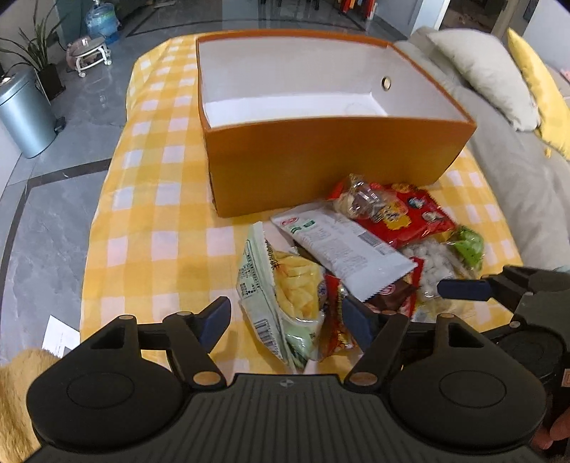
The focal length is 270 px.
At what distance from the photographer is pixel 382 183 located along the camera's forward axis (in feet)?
0.928

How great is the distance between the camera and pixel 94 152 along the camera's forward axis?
79.5 centimetres

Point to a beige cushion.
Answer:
(488, 71)

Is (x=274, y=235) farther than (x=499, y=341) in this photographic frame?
Yes

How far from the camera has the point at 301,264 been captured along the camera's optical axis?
17.7cm

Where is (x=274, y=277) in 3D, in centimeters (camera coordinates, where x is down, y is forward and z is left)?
(2.5, 17.0, 0.8)

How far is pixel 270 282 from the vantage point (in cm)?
16.2

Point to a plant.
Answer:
(39, 53)

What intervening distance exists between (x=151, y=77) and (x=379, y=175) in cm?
43.8

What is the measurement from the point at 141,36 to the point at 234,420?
2.377 m

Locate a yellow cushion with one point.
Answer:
[541,89]

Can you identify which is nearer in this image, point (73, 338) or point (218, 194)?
point (218, 194)

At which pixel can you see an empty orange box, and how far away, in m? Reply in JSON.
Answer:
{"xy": [320, 160], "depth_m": 0.223}

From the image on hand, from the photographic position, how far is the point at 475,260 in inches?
9.27

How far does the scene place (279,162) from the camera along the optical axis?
21.1 centimetres

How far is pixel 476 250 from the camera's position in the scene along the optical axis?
236mm

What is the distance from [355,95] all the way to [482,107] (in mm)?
450

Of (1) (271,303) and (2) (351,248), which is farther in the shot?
(2) (351,248)

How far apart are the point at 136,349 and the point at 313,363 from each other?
0.175 m

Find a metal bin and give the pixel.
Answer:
(21, 114)

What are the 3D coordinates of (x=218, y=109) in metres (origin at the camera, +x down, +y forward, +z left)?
(-0.186, 0.342, 0.097)

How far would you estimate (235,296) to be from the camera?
0.228m

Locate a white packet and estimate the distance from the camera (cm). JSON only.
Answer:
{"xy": [341, 245], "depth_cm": 21.3}
